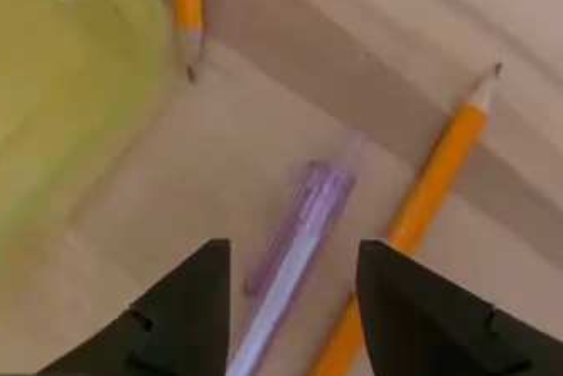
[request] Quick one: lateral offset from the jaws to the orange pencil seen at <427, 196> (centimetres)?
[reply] right 5
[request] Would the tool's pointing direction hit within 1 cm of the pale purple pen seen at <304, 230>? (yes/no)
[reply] No.
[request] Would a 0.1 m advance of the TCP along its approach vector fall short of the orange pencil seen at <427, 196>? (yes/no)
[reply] No.
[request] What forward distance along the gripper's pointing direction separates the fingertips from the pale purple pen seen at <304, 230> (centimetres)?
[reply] 6
